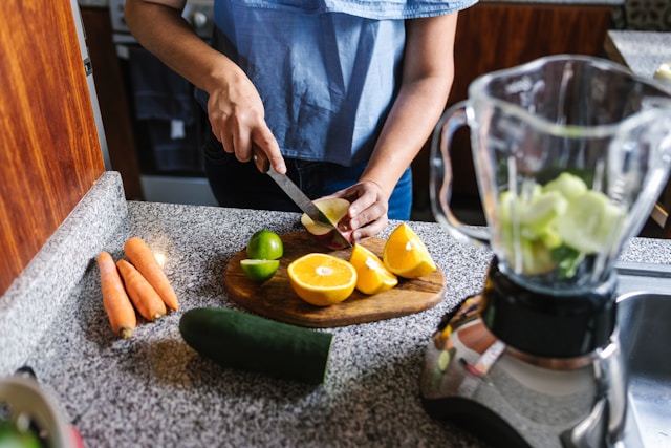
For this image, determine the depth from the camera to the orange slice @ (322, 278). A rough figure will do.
Around 106 centimetres.
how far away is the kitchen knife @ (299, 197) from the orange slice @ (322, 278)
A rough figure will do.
About 15 centimetres.
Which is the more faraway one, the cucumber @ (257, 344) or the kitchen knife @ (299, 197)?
The kitchen knife, by depth.
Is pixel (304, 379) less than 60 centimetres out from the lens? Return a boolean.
False
